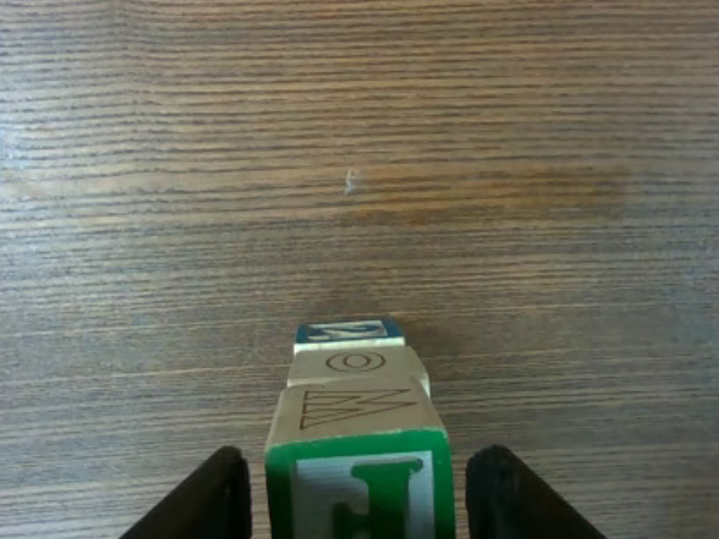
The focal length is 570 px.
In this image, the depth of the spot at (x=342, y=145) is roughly 17.4 centimetres.
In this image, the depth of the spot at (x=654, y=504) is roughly 18.9 centimetres.
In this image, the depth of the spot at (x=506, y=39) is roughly 17.3 centimetres.
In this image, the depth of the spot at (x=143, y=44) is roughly 16.9 centimetres.
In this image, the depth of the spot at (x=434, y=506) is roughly 9.0 centimetres.
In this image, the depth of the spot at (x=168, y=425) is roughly 18.0 centimetres.
